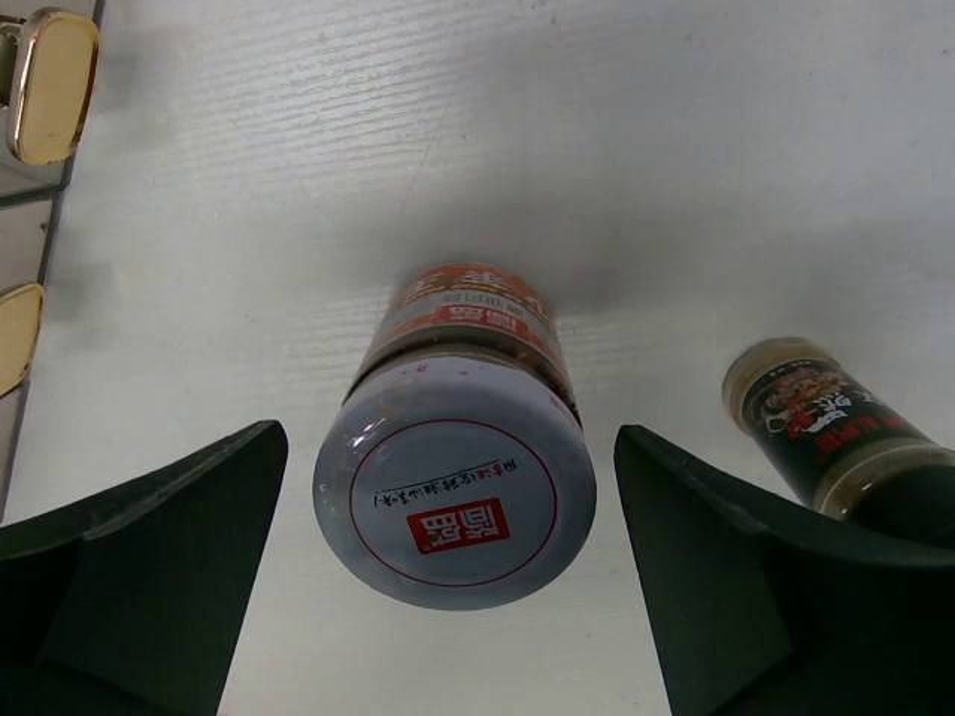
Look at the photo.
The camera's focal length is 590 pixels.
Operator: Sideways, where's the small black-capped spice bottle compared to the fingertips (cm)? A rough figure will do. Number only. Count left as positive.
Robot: -10
